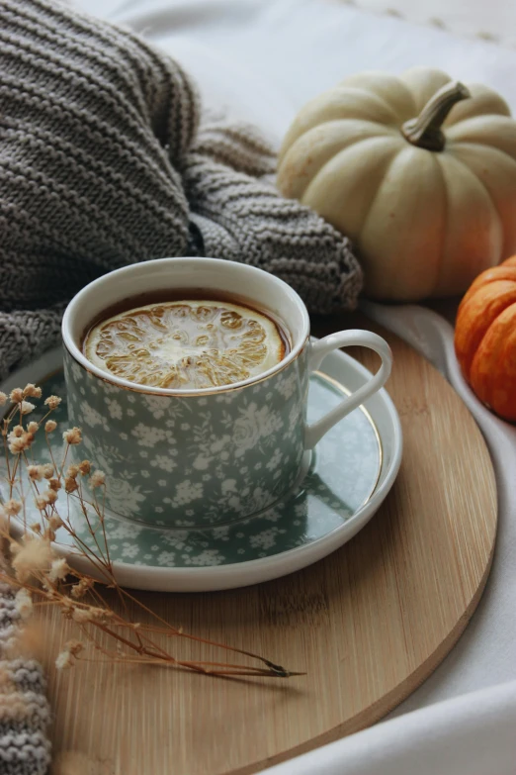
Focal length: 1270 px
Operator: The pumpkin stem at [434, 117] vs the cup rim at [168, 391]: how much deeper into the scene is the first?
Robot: Close to 0.136 m.
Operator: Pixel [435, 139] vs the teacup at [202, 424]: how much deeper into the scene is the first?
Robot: Close to 0.137 m.
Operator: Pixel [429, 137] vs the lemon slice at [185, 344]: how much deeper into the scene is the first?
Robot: Close to 0.101 m.
